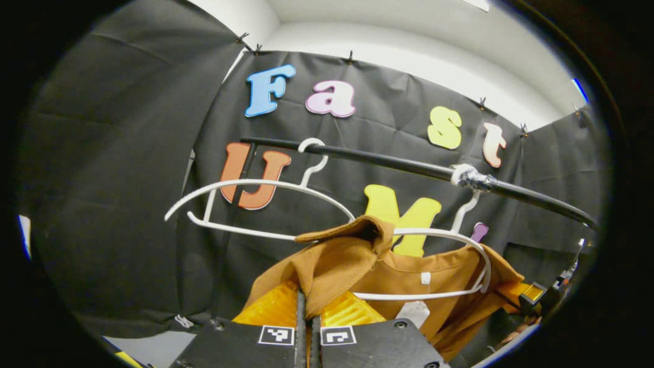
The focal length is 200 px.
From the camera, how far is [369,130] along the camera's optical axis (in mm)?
736

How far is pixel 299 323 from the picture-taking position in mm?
66

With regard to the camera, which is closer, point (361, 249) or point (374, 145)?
point (361, 249)

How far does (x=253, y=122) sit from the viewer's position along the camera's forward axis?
0.76 m

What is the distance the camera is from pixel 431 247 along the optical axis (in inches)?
25.27

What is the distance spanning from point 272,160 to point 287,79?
46.3cm

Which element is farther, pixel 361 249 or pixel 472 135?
pixel 472 135

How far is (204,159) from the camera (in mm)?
725

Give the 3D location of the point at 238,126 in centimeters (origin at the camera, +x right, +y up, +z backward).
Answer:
(-38.3, 29.0, -75.7)

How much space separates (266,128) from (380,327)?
0.82 m

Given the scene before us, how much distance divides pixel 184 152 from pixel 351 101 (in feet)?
2.47

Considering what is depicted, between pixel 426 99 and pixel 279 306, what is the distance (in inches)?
37.82

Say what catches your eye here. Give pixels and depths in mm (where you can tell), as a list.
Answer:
- empty white hanger (263, 205)
- brown coat (349, 264): 114 mm
- black rail (398, 165): 229 mm

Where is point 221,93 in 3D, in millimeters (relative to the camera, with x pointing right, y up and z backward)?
(-504, 506, -752)

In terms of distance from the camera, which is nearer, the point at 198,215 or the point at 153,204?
the point at 153,204

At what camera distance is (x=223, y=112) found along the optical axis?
2.446ft

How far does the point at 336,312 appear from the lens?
7.7cm

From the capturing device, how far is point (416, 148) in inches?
27.92
